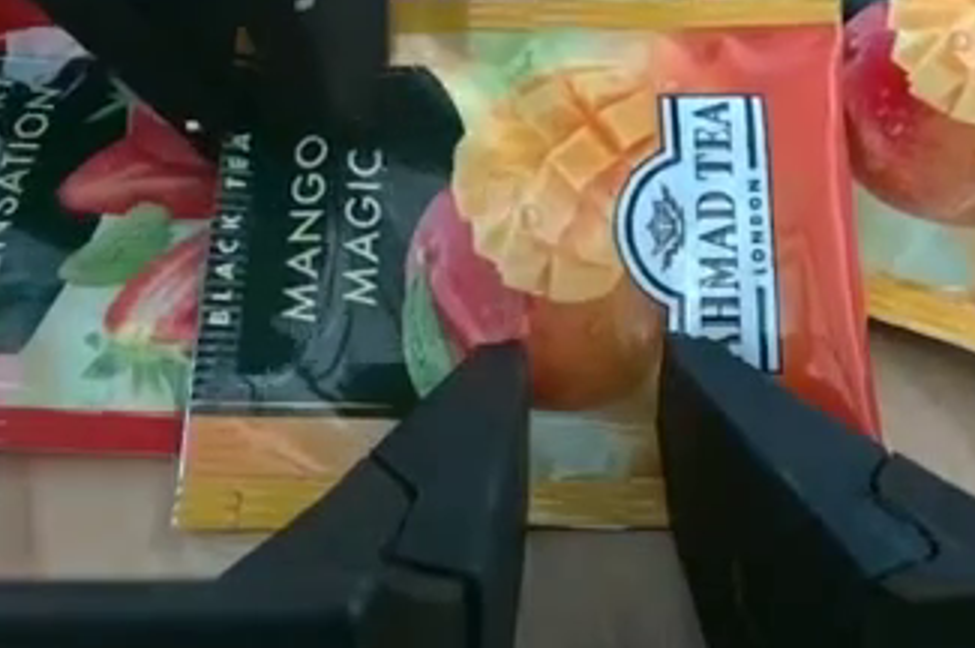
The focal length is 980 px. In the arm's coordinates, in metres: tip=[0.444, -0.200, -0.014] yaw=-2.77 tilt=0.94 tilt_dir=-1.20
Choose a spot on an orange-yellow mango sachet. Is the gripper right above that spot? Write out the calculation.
Orange-yellow mango sachet: at (547, 244)
Spot straight below the gripper: (584, 363)
Gap right in the image ≈ -0.005 m
Gap up in the image ≈ 0.007 m
Image right, in the arm's axes = (cos(yaw), sin(yaw)) = (cos(-2.77), sin(-2.77)) = (-0.932, -0.363)
Image up, in the arm's axes = (-sin(yaw), cos(yaw)) = (0.363, -0.932)
Move = gap right × image right + gap up × image up = -0.005 × (-0.932, -0.363) + 0.007 × (0.363, -0.932) = (0.007, -0.005) m
New position = tip + move = (0.444, -0.200) + (0.007, -0.005) = (0.451, -0.205) m
Distance to move = √(0.007² + (-0.005)²) = 0.009 m
Lined up (within 0.02 m)? 0.009 < 0.02, so yes
